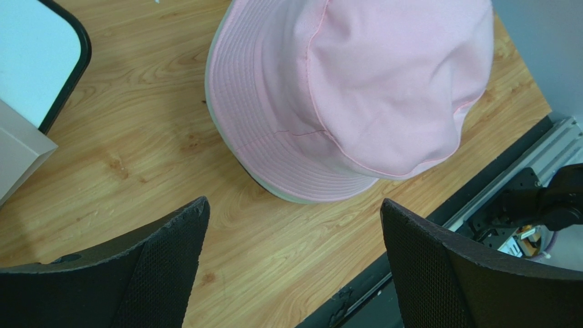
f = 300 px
If the photo were rotated 90 degrees clockwise, which would be further left: the pink brim or the pink hat?
[a] the pink hat
[b] the pink brim
Answer: b
If the items were listed from top to bottom as they appear in the image, would the pink hat come after the pink brim?
[a] no
[b] yes
Answer: a
